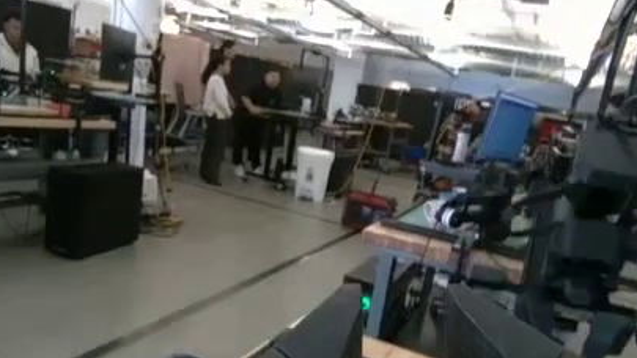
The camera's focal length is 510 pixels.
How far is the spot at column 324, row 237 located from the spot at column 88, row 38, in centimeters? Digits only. 292.3
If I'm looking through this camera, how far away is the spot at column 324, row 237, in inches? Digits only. 191.2
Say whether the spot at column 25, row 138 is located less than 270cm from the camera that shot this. Nope
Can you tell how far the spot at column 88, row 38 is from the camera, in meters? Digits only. 5.112
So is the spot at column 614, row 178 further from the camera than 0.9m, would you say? Nope
